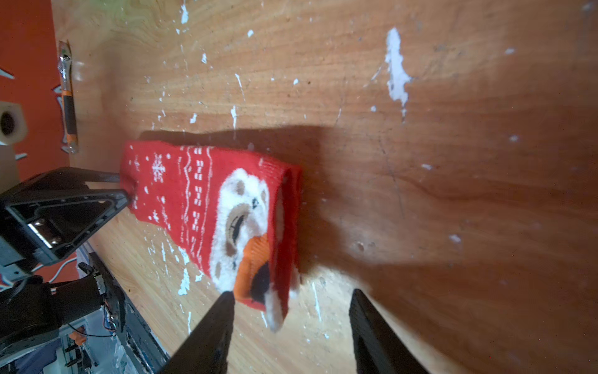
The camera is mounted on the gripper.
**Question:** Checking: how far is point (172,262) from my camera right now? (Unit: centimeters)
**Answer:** Depth: 22.9 cm.

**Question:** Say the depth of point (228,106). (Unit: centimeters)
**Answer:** 14.9 cm or so.

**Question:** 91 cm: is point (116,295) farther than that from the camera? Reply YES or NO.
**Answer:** NO.

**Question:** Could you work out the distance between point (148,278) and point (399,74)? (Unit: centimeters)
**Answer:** Looks like 34.4 cm.

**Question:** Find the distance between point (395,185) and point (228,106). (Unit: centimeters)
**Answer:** That's roughly 12.0 cm.

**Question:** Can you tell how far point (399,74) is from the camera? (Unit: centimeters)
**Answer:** It's about 8.5 cm away.

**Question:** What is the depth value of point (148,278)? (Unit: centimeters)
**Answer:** Around 27.8 cm.

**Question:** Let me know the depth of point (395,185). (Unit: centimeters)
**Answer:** I'd estimate 9.0 cm.

